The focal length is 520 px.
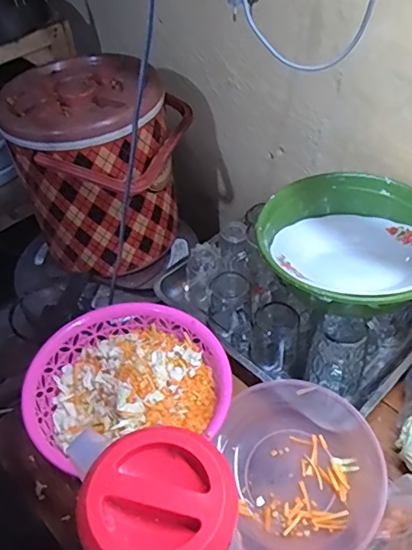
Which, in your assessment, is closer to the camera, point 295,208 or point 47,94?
point 295,208

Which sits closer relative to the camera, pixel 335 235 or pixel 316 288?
pixel 316 288

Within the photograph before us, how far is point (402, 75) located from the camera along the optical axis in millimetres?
666

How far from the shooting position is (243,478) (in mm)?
657

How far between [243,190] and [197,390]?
50.9cm

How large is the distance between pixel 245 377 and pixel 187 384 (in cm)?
10.3

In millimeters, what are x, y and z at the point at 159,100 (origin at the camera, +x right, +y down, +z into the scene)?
(-78, -287, 848)

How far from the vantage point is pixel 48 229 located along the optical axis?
91.4 cm

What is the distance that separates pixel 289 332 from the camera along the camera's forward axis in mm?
749

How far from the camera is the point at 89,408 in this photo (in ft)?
2.325

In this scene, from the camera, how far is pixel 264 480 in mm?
651

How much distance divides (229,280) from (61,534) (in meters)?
0.411

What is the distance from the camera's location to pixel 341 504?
608 millimetres

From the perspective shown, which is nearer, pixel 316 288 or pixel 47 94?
pixel 316 288

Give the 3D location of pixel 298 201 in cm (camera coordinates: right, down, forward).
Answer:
(13.2, -10.4, 74.2)

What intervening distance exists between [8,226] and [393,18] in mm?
921

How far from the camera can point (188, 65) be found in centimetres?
104.5

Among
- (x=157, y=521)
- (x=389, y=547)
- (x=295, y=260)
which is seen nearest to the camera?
(x=157, y=521)

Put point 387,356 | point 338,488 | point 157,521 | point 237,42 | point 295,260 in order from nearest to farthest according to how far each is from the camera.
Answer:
point 157,521 → point 338,488 → point 295,260 → point 387,356 → point 237,42

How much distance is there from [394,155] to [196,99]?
19.03 inches

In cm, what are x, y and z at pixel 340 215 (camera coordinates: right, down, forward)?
(19.3, -8.5, 75.0)

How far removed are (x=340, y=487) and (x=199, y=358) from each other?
0.240 meters

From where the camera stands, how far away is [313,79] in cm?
77.3
